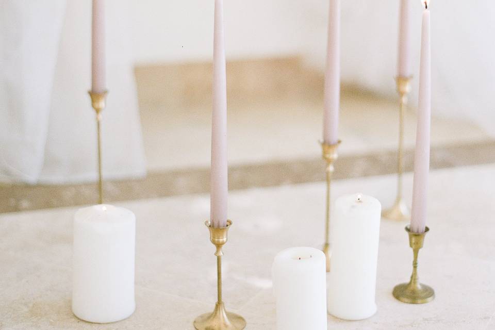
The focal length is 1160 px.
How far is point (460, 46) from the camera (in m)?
2.47
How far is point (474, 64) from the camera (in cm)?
247.2
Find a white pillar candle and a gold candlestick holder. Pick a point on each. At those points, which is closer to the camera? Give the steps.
White pillar candle: at (353, 257), depth ≈ 155.5 cm
Gold candlestick holder: at (399, 201), depth ≈ 194.4 cm
Comparison: 155.5 < 194.4
Closer: white pillar candle
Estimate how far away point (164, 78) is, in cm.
281.6
